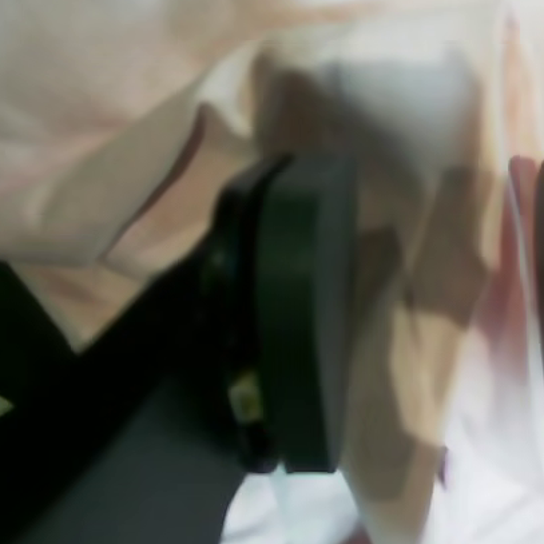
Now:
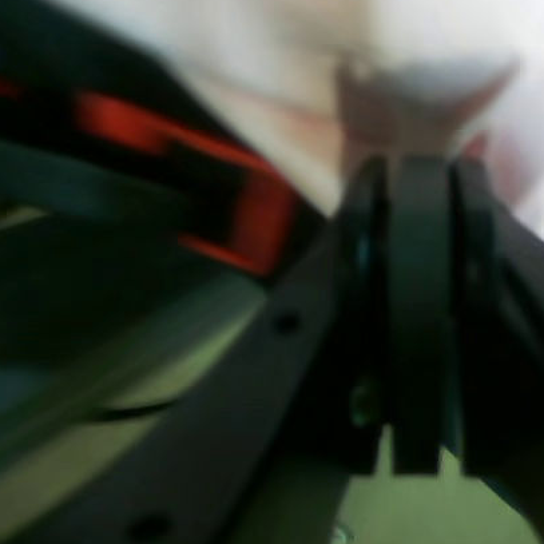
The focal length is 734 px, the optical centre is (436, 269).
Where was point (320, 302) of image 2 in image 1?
on the gripper
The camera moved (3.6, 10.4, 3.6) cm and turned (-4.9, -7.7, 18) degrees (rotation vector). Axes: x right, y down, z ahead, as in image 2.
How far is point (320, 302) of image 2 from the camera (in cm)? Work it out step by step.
Match in image 1: it moves with the camera, so can't triangulate
Depth by eye: about 9.0 cm
